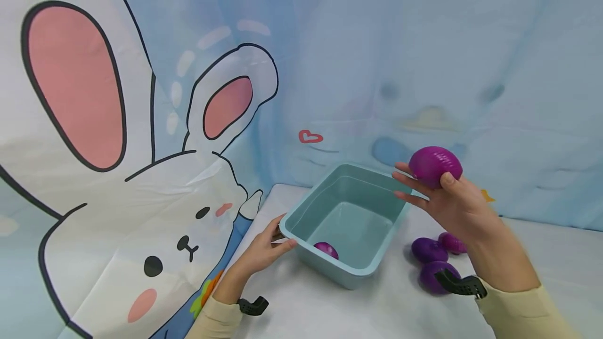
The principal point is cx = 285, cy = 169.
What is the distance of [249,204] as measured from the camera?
75.4 centimetres

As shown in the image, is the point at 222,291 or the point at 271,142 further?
the point at 271,142

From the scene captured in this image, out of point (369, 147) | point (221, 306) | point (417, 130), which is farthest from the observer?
point (369, 147)

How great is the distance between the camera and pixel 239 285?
476mm

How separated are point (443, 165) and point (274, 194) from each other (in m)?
0.60

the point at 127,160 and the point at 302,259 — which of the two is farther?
the point at 302,259

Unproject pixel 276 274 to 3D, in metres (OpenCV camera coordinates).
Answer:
(-0.025, 0.312, 0.617)

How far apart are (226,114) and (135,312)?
0.44 m

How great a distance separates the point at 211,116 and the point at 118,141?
205 millimetres

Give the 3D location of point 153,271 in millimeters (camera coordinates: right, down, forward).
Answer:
(-235, 202, 412)

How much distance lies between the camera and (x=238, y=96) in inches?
21.35

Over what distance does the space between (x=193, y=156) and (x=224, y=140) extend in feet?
0.34

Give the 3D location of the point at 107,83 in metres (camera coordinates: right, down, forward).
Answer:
(-0.238, -0.128, 0.310)

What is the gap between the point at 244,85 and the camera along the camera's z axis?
54.9cm

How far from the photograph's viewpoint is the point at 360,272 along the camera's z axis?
436mm

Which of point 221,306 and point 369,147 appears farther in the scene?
point 369,147

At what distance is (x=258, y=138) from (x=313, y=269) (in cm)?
43.4

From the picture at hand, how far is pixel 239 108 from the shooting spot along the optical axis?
55.6 cm

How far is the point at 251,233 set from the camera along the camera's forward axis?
749 millimetres

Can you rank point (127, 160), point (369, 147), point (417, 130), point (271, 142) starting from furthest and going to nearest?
point (271, 142), point (369, 147), point (417, 130), point (127, 160)

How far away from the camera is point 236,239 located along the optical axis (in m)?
0.70

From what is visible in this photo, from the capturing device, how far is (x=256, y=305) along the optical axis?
473 millimetres

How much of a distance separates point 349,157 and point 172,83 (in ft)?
1.58
